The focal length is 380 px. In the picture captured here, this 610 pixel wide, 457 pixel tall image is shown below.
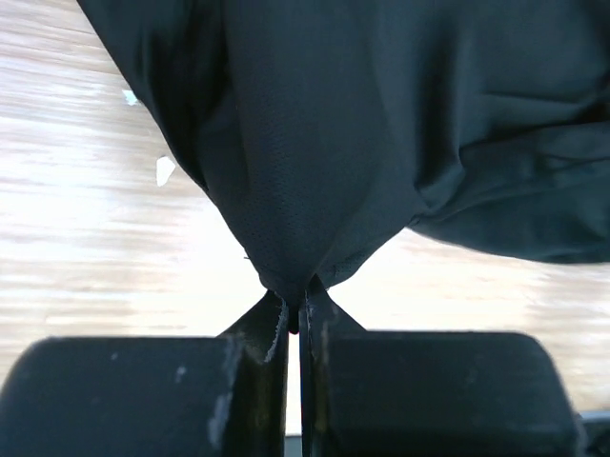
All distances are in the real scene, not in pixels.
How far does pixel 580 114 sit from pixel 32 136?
327mm

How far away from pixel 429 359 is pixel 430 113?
8.69 inches

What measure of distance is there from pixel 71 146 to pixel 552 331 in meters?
0.404

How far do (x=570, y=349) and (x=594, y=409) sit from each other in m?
0.115

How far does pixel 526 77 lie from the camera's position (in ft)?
0.763

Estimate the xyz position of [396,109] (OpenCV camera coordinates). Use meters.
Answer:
(0.053, -0.071, 0.218)

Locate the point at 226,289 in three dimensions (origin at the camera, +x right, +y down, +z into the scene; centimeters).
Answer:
(-5.3, 4.0, 25.0)

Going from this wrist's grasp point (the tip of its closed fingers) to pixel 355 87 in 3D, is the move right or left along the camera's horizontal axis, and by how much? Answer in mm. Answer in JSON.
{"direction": "right", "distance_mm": 30}

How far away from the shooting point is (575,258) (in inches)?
11.31

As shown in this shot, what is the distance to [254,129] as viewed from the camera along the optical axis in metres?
0.180

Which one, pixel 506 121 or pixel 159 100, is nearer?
pixel 159 100

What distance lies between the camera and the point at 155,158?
0.208 m

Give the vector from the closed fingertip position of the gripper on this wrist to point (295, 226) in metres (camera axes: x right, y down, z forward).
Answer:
(-0.001, -0.020, 0.024)

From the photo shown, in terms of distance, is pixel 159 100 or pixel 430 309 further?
pixel 430 309

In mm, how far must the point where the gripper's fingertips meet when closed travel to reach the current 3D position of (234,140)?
84

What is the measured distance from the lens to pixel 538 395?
3.1 centimetres

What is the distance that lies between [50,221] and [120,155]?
0.184 feet

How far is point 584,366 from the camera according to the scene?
0.373 m

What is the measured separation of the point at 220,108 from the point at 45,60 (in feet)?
0.279

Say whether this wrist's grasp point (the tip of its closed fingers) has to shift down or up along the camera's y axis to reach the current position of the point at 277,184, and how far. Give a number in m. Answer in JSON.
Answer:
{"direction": "up", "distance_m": 0.040}

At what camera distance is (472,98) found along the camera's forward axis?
23.0 centimetres

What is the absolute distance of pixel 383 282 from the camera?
0.276 meters

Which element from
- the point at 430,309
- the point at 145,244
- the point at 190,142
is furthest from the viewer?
the point at 430,309

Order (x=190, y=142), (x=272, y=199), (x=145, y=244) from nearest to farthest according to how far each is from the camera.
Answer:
1. (x=272, y=199)
2. (x=190, y=142)
3. (x=145, y=244)

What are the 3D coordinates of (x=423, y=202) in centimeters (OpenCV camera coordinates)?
(7.4, -1.8, 23.5)

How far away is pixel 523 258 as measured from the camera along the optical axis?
27.8 cm

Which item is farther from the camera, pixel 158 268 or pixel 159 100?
pixel 158 268
